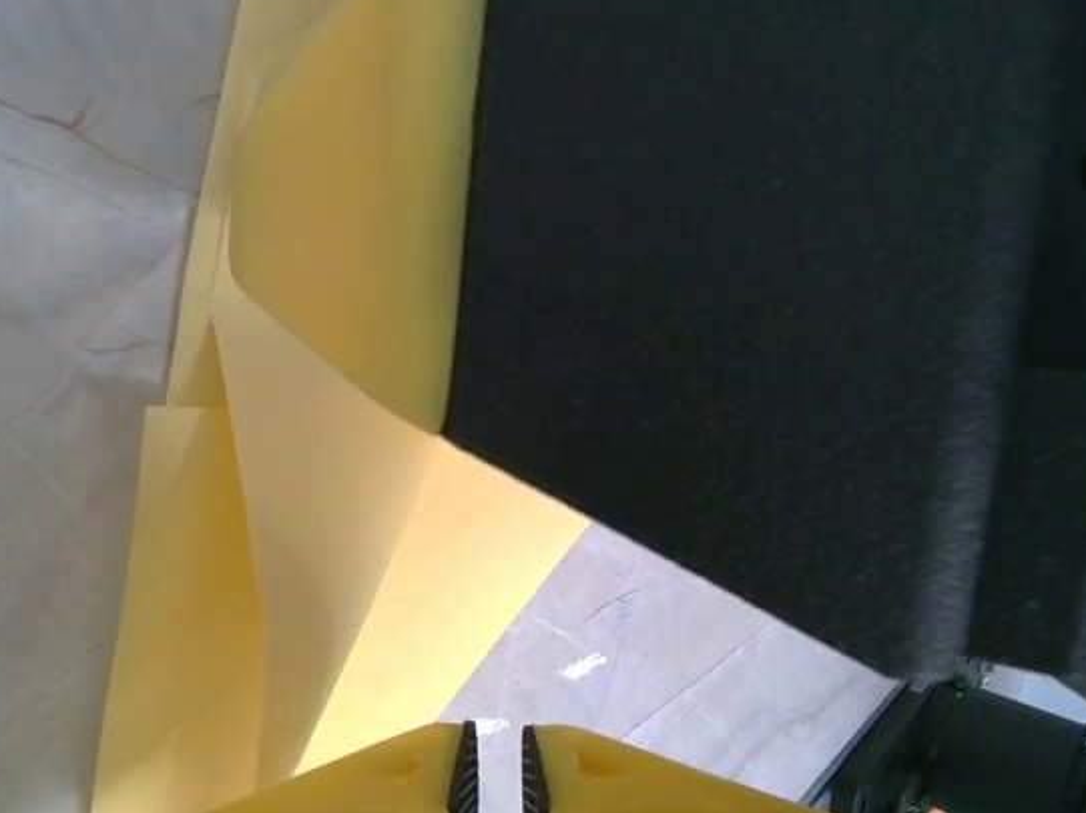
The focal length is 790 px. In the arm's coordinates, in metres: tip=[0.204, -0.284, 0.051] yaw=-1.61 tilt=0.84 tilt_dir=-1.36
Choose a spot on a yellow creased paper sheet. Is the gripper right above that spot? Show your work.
Yellow creased paper sheet: at (332, 563)
Spot straight below the gripper: (324, 664)
Gap right in the image ≈ 0.002 m
Gap up in the image ≈ 0.016 m
Image right, in the arm's axes = (cos(yaw), sin(yaw)) = (cos(-1.61), sin(-1.61)) = (-0.039, -0.999)
Image up, in the arm's axes = (-sin(yaw), cos(yaw)) = (0.999, -0.039)
Move = gap right × image right + gap up × image up = 0.002 × (-0.039, -0.999) + 0.016 × (0.999, -0.039) = (0.016, -0.003) m
Goal = tip + move = (0.204, -0.284) + (0.016, -0.003) = (0.220, -0.287) m
Length of the move = √(0.016² + (-0.003)²) = 0.016 m
Lined up (within 0.02 m)? 0.016 < 0.02, so yes
